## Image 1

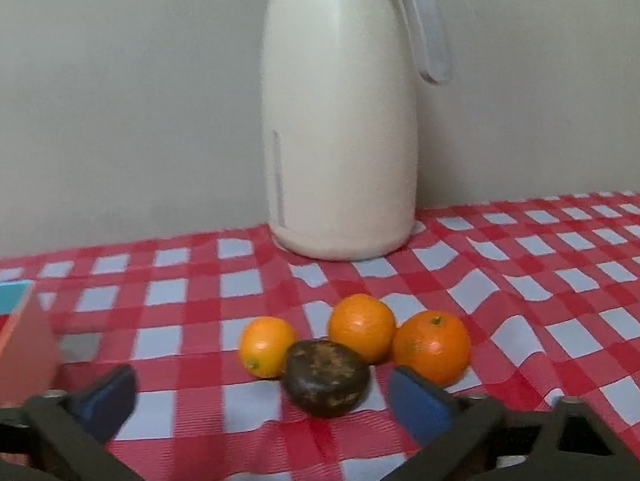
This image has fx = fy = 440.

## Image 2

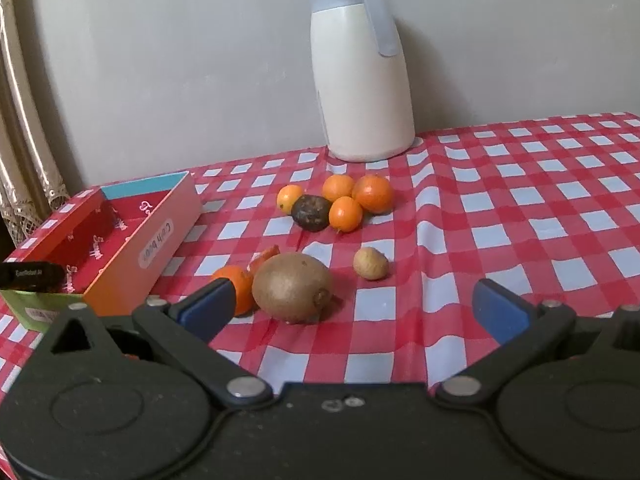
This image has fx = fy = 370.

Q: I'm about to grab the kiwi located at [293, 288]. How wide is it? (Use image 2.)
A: 2.3 inches
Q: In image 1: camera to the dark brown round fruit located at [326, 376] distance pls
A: 7.7 inches
